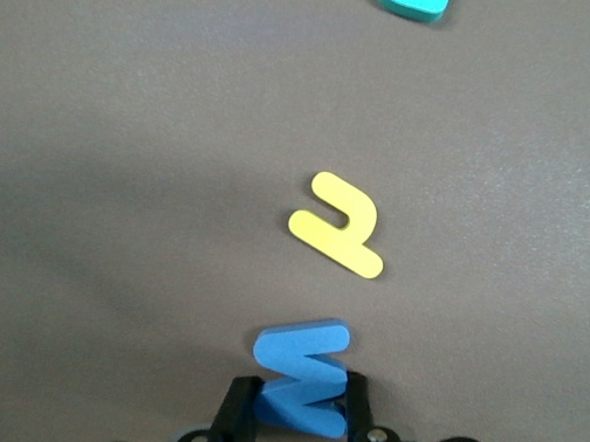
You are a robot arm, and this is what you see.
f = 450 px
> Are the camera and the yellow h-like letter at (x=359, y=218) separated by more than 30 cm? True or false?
False
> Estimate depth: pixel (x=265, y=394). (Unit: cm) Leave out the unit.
15.0
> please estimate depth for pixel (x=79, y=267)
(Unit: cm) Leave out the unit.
16.3
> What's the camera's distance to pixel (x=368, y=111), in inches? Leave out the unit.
6.0
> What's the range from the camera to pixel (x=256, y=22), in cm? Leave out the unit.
15.5
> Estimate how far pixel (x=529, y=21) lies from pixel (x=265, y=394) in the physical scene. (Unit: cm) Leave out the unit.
15.3
